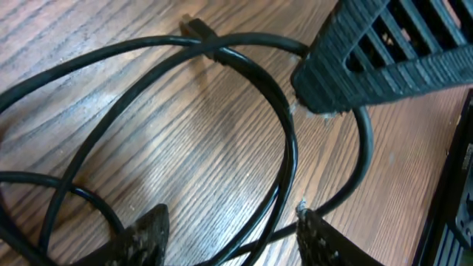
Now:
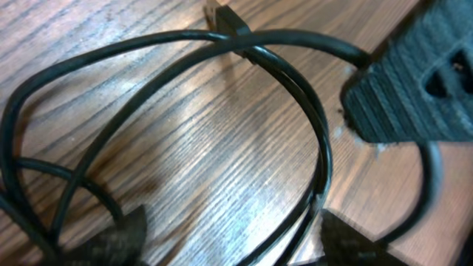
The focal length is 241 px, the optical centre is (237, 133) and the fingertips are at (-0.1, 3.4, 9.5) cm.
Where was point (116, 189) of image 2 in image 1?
[108, 194]
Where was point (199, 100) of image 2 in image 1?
[177, 105]
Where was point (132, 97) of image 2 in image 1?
[115, 103]
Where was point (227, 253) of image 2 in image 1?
[219, 244]
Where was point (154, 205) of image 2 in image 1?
[145, 205]
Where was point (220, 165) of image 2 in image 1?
[203, 163]
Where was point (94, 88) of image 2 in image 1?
[77, 102]
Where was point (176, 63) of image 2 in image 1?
[153, 68]
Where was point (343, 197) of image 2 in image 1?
[318, 182]
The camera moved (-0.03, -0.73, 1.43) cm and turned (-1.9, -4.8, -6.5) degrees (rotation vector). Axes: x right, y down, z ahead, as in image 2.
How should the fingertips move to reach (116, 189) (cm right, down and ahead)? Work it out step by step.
Match in image 1: (108, 194)
Lens distortion: small
With the camera's turn undone = (108, 194) rotated by (1.9, 4.8, 6.5) degrees = (128, 170)
Shift in y = 170 - 189 = -19 px
Pixels from centre = 170 - 133 = 37 px
Depth = (focal length * move down - pixels from centre * move ahead) / shift = (241 * (-0.73) - 37 * 1.43) / (-19) = (-175.93 - 52.91) / (-19) = -228.84 / (-19) = 12.0 cm
Right of the camera = (x - centre x) * depth / focal length = (116 - 237) * 12.0 / 241 = -6.0 cm
Down from the camera = (y - centre y) * depth / focal length = (189 - 133) * 12.0 / 241 = 2.8 cm
From the fingertips = (right, down, depth) - fingertips = (-6.0, 2.8, 12.0) - (-0.1, 3.4, 9.5) = (-5.9, -0.6, 2.5) cm
If I closed now, would that point be between the fingertips? no
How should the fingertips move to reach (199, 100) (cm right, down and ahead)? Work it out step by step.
Match in image 1: (177, 105)
Lens distortion: small
With the camera's turn undone = (177, 105) rotated by (1.9, 4.8, 6.5) degrees = (202, 92)
Shift in y = 92 - 100 = -8 px, too small to triangulate
Estimated depth ~ 14.3 cm
Right of the camera = (x - centre x) * depth / focal length = (199 - 237) * 14.3 / 241 = -2.3 cm
Down from the camera = (y - centre y) * depth / focal length = (100 - 133) * 14.3 / 241 = -2.0 cm
From the fingertips = (right, down, depth) - fingertips = (-2.3, -2.0, 14.3) - (-0.1, 3.4, 9.5) = (-2.2, -5.4, 4.8) cm
If I closed now, would that point be between the fingertips? no
